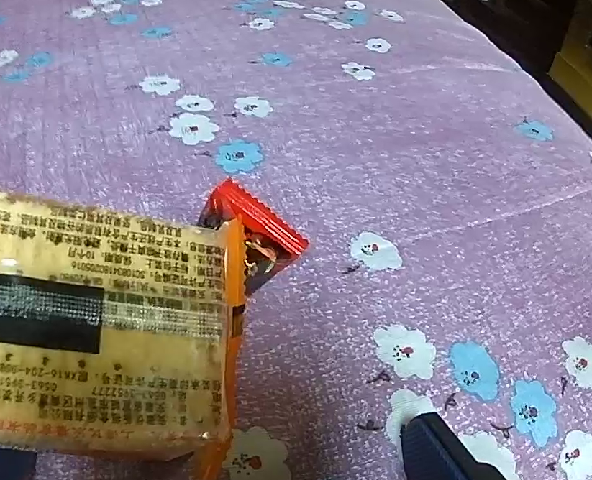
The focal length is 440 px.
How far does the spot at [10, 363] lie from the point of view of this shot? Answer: The camera is 2.7 in from the spot at [10, 363].
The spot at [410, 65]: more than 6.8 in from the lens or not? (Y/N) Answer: Y
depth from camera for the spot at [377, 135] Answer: It's roughly 8.2 in from the lens.
